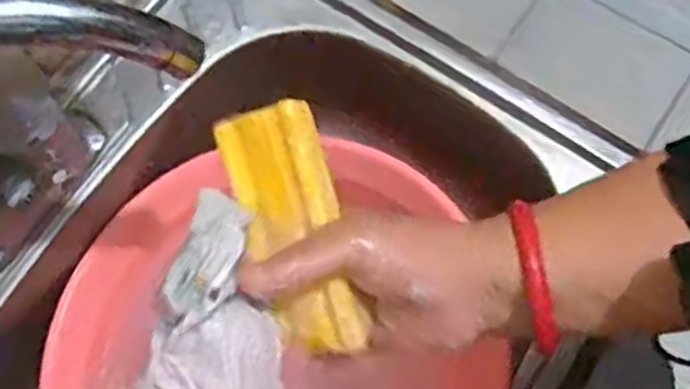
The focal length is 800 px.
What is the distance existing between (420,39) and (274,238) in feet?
0.88

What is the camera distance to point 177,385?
14.63 inches

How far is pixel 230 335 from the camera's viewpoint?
367mm

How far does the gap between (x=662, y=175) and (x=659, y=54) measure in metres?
1.14

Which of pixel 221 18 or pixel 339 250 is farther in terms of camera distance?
pixel 221 18

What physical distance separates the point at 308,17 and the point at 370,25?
0.05 meters

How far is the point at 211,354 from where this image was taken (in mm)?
363

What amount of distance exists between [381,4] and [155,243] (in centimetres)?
25.5

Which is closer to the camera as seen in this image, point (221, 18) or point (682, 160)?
point (682, 160)

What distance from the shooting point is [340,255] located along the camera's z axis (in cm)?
35.7

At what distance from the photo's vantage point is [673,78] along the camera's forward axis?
4.569ft

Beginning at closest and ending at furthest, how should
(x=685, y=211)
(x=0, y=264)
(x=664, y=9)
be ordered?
(x=685, y=211) < (x=0, y=264) < (x=664, y=9)

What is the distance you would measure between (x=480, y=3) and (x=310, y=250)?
119.6 cm

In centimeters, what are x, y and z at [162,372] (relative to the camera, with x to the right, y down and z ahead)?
(-8.4, 8.2, 37.3)

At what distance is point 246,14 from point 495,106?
20.2 centimetres

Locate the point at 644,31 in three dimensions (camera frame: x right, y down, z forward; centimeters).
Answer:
(52.0, -28.3, 137.3)

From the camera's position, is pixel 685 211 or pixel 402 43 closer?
pixel 685 211

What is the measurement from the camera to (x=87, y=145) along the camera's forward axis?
573 mm

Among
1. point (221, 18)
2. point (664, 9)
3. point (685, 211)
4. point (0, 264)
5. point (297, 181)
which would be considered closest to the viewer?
point (685, 211)

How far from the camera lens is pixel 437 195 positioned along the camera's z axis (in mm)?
580

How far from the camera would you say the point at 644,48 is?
1.39 meters

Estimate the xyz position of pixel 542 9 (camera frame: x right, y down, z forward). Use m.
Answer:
(0.355, -0.332, 1.427)

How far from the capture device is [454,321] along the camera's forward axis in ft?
1.21
